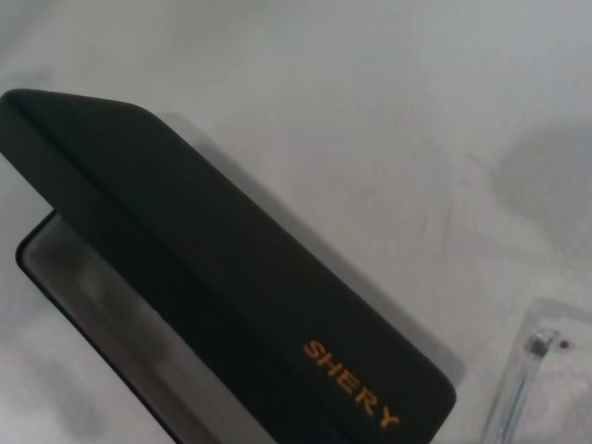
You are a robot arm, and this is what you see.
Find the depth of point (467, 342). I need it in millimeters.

221 millimeters

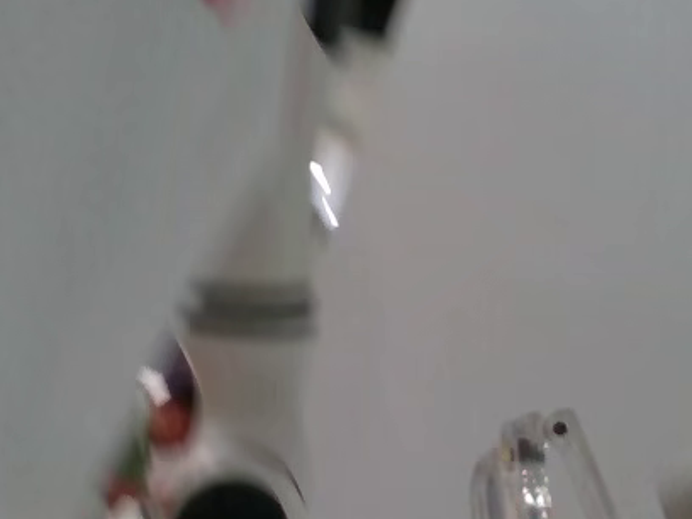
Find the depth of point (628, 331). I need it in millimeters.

796 millimeters

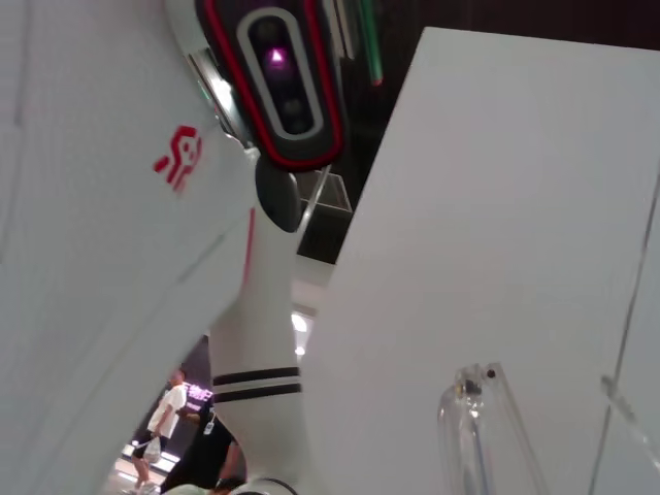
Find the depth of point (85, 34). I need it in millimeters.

214 millimeters

